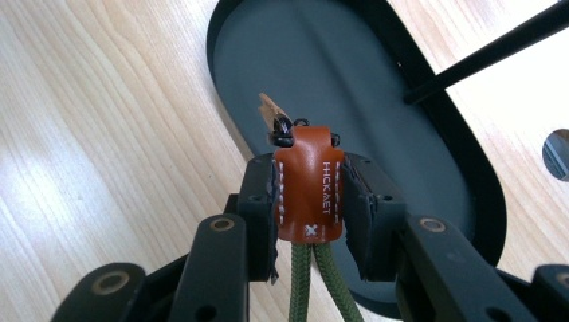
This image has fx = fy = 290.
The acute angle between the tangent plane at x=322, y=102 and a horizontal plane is 0°.
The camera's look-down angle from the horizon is 82°.
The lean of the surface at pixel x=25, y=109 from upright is 90°.
